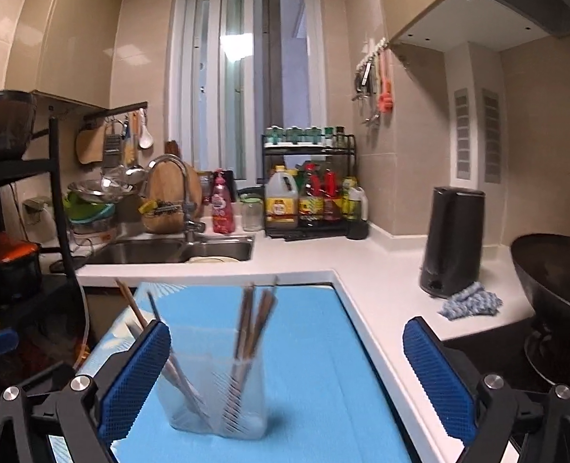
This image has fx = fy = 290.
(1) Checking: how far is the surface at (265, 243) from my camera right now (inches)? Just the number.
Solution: 41.7
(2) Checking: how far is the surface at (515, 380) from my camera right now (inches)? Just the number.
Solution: 11.0
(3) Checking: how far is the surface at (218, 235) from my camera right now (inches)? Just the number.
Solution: 48.3
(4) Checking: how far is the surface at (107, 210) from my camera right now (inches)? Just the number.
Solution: 43.7
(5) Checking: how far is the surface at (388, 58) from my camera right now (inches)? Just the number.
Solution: 30.3
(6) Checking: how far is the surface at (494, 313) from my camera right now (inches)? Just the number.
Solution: 18.6
